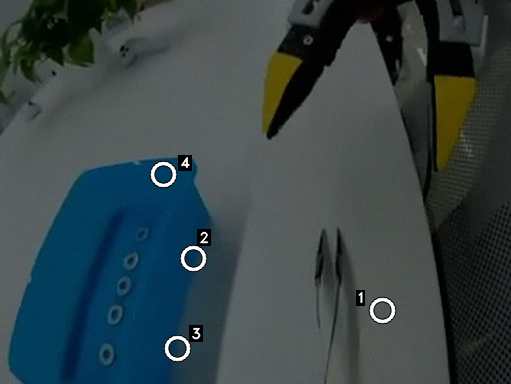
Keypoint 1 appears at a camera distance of 5.8 inches.
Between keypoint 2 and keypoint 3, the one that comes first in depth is keypoint 3.
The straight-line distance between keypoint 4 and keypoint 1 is 6.6 inches.
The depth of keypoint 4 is 8.0 inches.
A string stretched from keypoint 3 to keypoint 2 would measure 2.4 inches.
